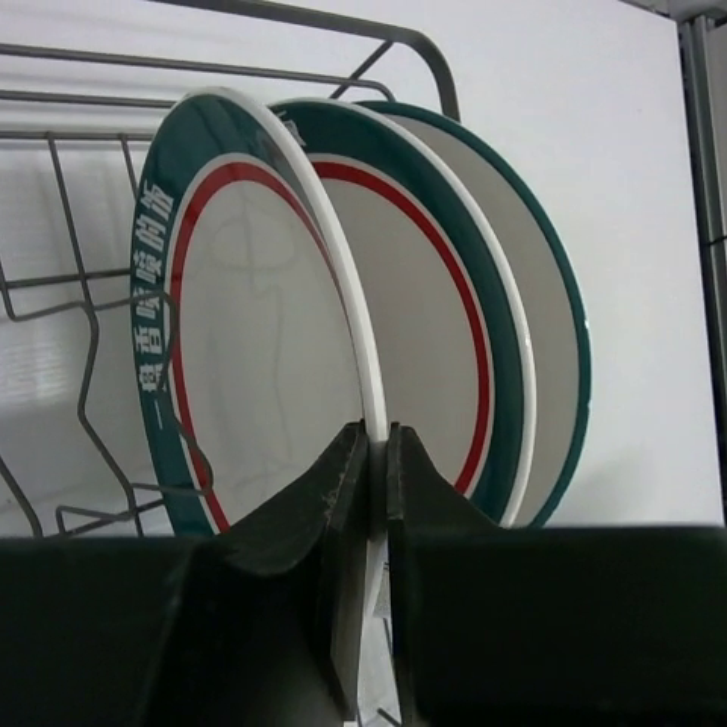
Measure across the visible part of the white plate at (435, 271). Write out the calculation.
True size ≈ 13.1 cm
Edge pixels: (360, 108), (515, 512)
Apparent size = √((515 − 360)² + (512 − 108)²) = 433 px
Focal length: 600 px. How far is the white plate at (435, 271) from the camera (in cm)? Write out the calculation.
Distance from the camera = focal length × true size ÷ apparent size = 600 × 13.1 ÷ 433 = 18.2 cm
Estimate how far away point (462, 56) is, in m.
0.438
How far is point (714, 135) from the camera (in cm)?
82.4
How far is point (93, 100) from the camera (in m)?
0.280
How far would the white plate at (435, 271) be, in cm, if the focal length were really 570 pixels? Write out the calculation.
Distance from the camera = focal length × true size ÷ apparent size = 570 × 13.1 ÷ 433 = 17.2 cm
